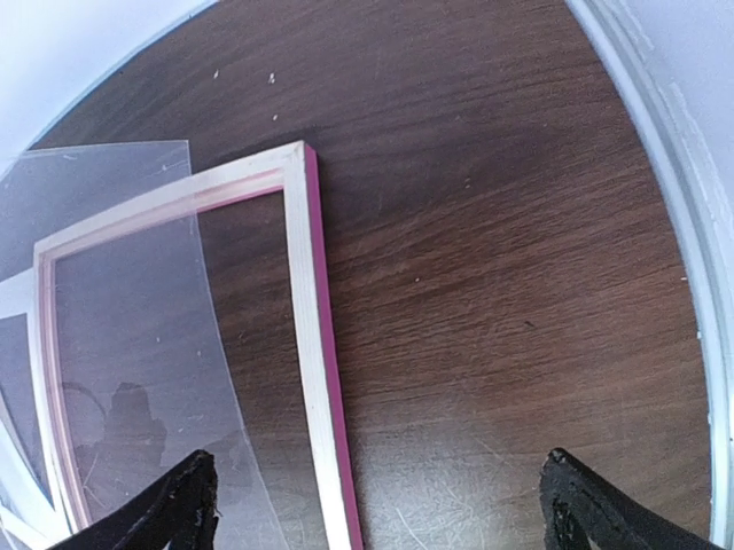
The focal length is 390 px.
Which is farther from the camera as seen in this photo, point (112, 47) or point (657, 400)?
point (112, 47)

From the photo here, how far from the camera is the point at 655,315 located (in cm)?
17.6

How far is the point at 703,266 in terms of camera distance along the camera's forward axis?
16.8 cm

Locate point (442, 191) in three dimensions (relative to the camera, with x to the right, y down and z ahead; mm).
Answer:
(39, -46, 214)

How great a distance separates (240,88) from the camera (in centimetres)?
26.3

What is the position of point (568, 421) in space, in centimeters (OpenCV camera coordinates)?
(10.7, 8.1, 18.4)

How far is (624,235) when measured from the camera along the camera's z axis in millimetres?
184

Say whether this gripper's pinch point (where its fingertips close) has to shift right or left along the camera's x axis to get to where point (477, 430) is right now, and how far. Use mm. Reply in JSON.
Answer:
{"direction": "right", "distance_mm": 56}

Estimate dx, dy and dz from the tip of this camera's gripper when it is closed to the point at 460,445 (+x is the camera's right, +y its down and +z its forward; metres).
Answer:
(0.047, 0.041, 0.106)

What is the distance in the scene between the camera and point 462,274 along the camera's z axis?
207 millimetres

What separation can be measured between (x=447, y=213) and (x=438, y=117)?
0.06 m

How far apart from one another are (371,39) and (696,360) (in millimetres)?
292

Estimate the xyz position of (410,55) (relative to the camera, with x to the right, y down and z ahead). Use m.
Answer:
(0.025, -0.143, 0.228)

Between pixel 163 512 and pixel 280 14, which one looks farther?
pixel 280 14

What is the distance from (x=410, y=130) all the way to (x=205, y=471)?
20.5 centimetres

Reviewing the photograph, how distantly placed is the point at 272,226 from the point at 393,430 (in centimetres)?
14.5

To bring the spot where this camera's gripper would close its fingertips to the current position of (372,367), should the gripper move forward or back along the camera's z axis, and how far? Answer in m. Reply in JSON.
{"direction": "forward", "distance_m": 0.124}

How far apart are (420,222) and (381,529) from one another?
0.618 ft

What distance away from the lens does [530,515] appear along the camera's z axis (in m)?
0.18

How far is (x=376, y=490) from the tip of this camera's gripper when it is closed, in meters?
0.14

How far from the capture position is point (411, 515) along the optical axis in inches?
7.91

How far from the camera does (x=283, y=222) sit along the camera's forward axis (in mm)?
239

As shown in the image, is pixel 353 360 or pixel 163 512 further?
pixel 353 360

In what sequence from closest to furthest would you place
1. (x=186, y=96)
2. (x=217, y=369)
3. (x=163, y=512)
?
(x=163, y=512)
(x=217, y=369)
(x=186, y=96)

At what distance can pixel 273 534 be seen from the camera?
22.1 centimetres

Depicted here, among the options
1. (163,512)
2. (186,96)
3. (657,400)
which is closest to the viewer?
(163,512)

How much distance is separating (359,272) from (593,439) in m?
0.17
